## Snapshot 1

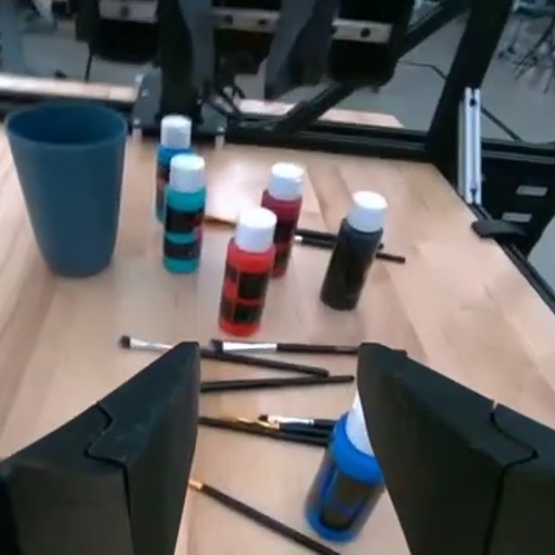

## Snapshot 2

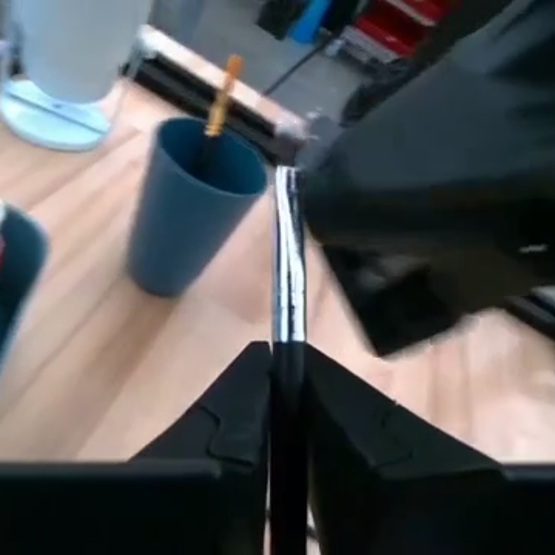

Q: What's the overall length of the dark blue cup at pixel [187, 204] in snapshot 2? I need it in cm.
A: Approximately 12.5 centimetres.
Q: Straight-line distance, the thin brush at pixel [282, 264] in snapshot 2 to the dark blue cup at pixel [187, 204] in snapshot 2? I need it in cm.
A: I get 23.6 centimetres.
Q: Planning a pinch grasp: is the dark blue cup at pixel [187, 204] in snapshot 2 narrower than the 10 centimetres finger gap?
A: Yep
